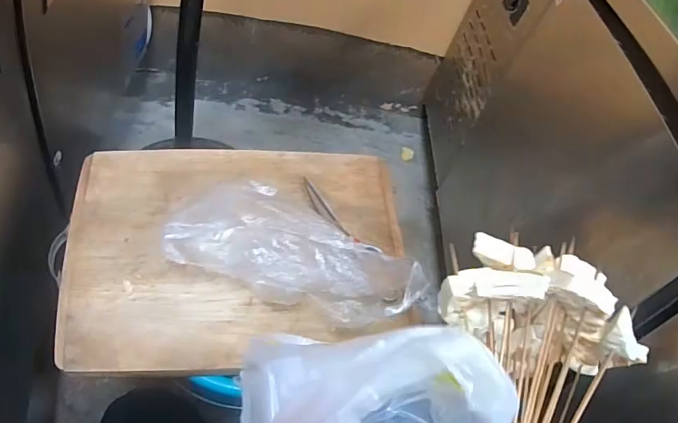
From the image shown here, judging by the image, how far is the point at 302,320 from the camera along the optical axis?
61.7 cm

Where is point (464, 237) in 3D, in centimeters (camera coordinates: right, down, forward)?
(24.9, 5.0, 95.9)

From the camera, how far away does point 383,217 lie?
2.417 ft

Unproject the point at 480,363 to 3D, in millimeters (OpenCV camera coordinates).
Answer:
(85, 93, 280)

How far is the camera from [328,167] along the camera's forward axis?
2.496 ft

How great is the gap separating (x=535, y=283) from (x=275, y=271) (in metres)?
0.28

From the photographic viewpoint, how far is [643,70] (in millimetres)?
502

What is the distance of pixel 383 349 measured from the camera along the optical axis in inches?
12.11

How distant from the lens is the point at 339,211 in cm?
72.3

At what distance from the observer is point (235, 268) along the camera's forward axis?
53.2 cm

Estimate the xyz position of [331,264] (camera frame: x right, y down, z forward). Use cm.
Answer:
(-0.8, 5.8, 54.1)

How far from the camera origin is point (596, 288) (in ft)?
1.21

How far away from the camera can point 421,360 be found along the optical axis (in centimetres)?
30.6
